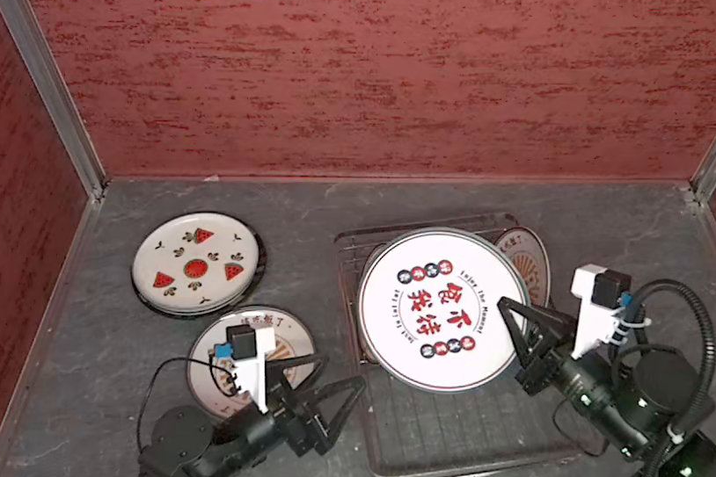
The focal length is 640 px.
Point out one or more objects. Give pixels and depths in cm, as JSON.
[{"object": "strawberry pattern white plate", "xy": [189, 262], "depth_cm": 108.3}]
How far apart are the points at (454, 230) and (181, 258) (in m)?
0.57
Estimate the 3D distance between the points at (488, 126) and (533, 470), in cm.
61.0
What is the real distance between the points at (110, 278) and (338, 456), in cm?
51.3
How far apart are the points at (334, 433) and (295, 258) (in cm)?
49.6
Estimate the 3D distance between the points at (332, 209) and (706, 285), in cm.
68.0
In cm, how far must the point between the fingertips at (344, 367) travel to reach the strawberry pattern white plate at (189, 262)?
45.6
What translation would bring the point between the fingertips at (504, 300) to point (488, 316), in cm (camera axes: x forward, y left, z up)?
0.8, 1.7, -1.9
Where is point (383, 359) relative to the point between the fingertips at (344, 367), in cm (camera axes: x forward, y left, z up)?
2.3, -4.5, 0.5
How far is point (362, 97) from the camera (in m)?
1.13
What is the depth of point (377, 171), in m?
1.28
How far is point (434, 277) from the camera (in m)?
0.74
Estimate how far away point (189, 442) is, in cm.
59.7
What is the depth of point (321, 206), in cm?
121.6
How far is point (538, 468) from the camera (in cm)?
87.2
